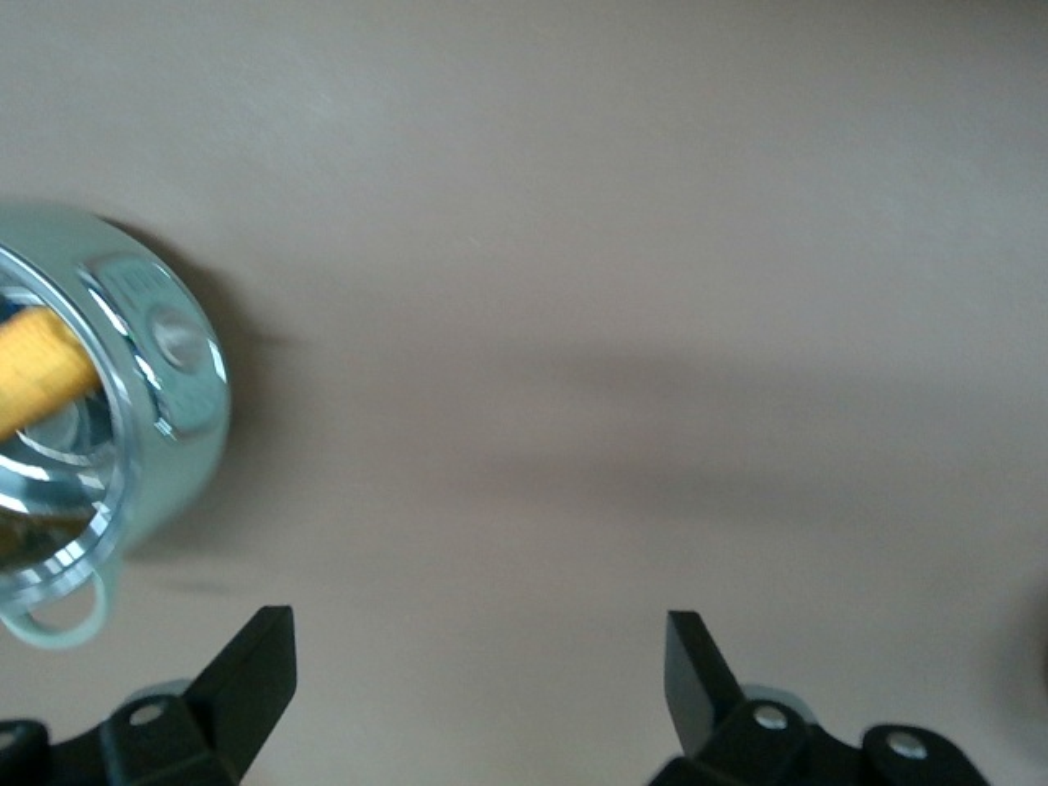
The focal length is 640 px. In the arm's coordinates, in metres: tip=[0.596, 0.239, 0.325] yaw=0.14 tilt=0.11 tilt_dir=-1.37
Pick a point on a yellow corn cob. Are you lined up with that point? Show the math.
Yellow corn cob: at (45, 367)
Where the gripper would land: (506, 378)
Offset right in the image ≈ -0.294 m
Offset up in the image ≈ 0.025 m
Image right, in the arm's axes = (cos(yaw), sin(yaw)) = (cos(0.14), sin(0.14)) = (0.990, 0.140)
Image up, in the arm's axes = (-sin(yaw), cos(yaw)) = (-0.140, 0.990)
Move = offset right · image right + offset up · image up = -0.294 · (0.990, 0.140) + 0.025 · (-0.140, 0.990) = (-0.295, -0.016) m
New position = tip + move = (0.596, 0.239) + (-0.295, -0.016) = (0.301, 0.223) m
Length of the move = √((-0.295)² + (-0.016)²) = 0.295 m
Lined up (within 0.02 m)? 0.295 ≥ 0.02, so no
